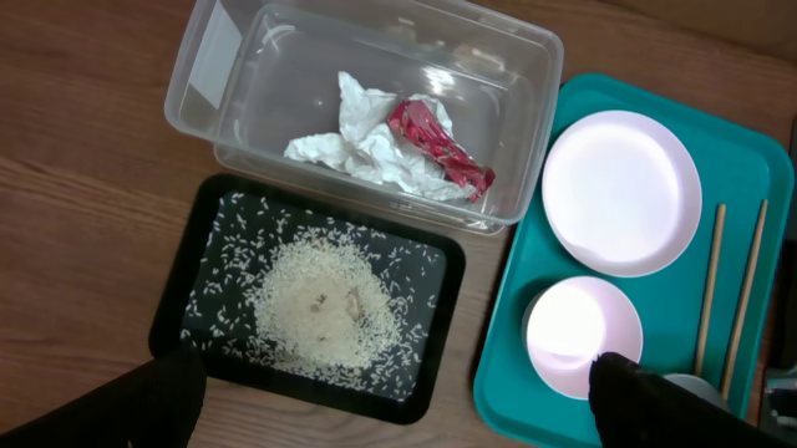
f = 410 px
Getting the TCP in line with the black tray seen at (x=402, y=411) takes 0.003 m to the right and 0.285 m down.
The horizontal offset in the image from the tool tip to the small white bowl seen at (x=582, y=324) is 0.202 m to the right.
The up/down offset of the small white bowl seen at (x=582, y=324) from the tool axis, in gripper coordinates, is 0.222 m down.
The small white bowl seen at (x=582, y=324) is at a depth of 0.446 m.
